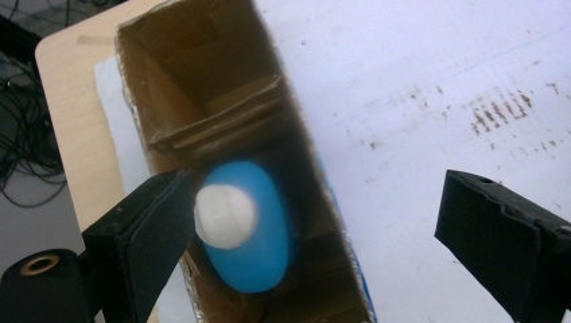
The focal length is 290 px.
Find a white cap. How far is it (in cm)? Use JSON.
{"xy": [225, 206], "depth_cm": 14.6}
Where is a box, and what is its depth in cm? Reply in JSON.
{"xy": [210, 97], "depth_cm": 35.9}
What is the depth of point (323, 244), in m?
0.32
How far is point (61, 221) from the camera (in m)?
1.11
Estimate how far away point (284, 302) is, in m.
0.28
